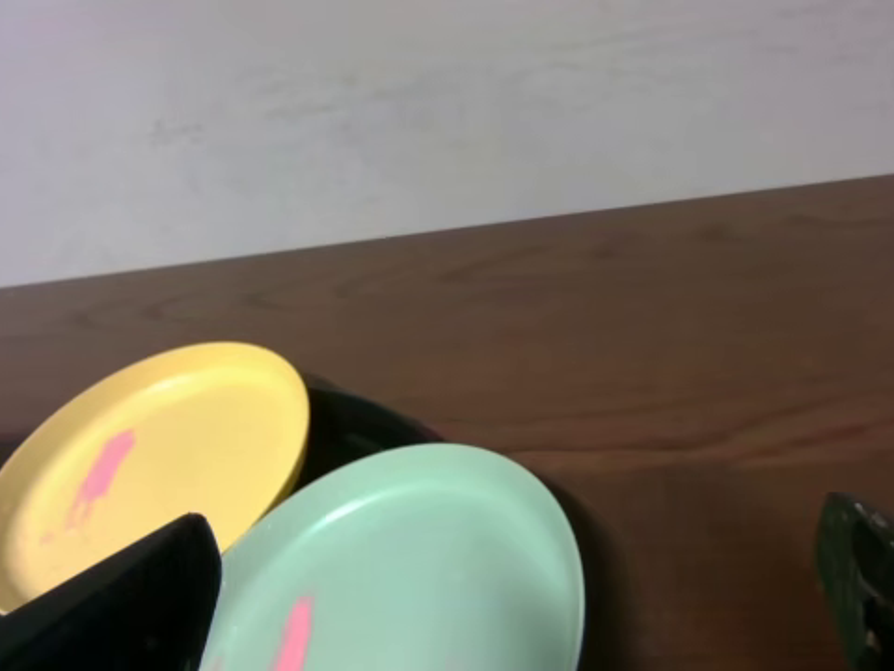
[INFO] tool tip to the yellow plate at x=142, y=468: 35 cm
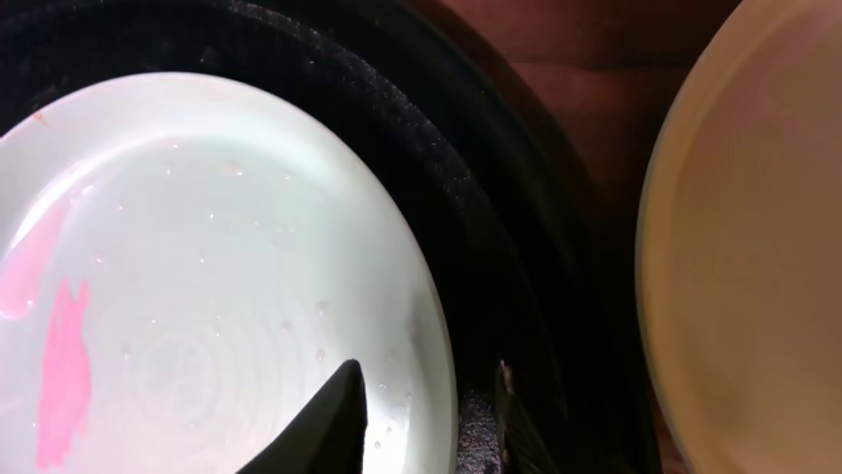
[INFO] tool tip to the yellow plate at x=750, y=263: 9 cm
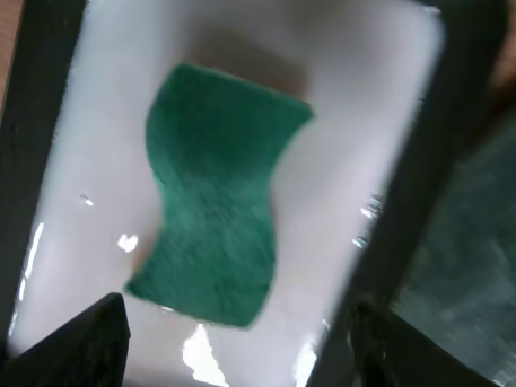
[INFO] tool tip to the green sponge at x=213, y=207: 8 cm
